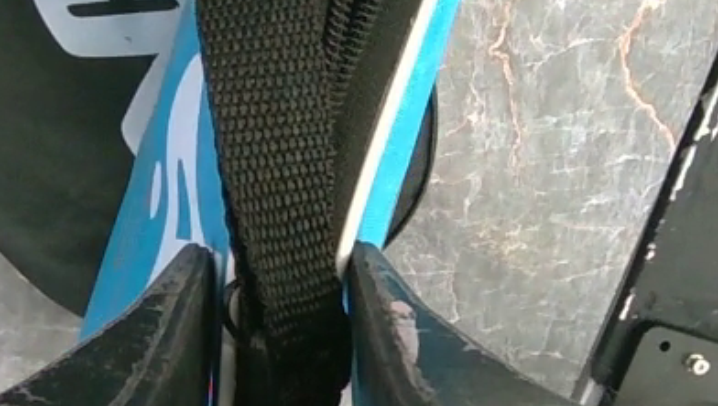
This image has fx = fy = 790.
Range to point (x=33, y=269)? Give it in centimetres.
35.0 centimetres.

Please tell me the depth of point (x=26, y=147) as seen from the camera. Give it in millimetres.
334 millimetres.

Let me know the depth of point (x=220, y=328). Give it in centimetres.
13.3 centimetres.

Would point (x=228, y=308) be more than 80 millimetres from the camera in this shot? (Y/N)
Y.

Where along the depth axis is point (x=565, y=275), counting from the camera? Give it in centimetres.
42.9 centimetres.

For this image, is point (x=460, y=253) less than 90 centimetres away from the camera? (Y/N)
Y.

